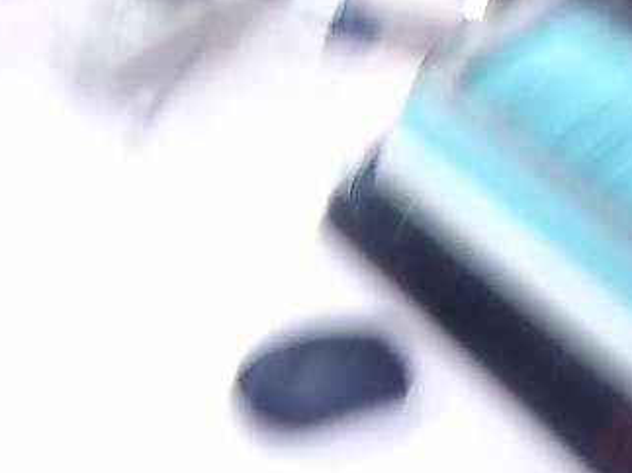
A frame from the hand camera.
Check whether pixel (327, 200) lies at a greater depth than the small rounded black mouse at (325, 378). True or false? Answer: true
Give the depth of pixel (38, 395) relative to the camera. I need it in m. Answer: approx. 0.507 meters
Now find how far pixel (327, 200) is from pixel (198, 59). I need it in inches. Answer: approx. 7.2 inches
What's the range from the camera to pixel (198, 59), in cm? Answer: approx. 70.6 centimeters
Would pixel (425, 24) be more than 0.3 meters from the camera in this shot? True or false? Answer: true
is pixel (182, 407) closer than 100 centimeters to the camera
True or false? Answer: true
